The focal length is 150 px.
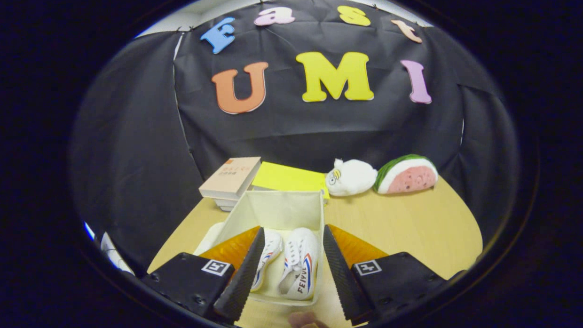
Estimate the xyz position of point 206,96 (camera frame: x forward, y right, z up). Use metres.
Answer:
(0.651, -0.466, 0.425)

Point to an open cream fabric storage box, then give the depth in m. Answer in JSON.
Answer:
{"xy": [277, 207], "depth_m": 0.352}

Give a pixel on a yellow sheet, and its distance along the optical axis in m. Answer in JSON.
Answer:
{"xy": [289, 177], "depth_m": 0.542}

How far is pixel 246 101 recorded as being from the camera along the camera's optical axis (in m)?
0.668

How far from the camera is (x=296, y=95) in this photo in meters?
0.640

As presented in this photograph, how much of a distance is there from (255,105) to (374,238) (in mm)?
779

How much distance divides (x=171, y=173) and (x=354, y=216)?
3.106 feet

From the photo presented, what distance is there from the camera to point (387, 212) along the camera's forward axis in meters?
0.403

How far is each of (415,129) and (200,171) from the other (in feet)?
4.443

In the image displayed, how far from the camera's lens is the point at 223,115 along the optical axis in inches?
27.72

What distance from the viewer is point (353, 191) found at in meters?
0.468

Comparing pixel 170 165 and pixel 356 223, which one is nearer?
pixel 356 223

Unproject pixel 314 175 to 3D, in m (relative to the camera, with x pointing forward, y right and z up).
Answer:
(0.600, 0.093, -0.052)

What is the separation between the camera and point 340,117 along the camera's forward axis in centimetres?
66.3

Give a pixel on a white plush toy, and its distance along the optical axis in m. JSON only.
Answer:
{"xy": [351, 177], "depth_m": 0.476}

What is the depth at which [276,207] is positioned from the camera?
0.353 meters

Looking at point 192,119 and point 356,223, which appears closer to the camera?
point 356,223

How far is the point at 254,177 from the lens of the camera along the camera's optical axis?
1.772 ft

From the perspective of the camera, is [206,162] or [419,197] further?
[206,162]

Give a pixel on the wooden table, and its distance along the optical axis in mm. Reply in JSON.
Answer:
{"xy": [404, 233], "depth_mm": 300}

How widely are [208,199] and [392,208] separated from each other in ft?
2.417

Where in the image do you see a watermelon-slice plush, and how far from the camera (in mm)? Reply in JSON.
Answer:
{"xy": [406, 173], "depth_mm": 424}
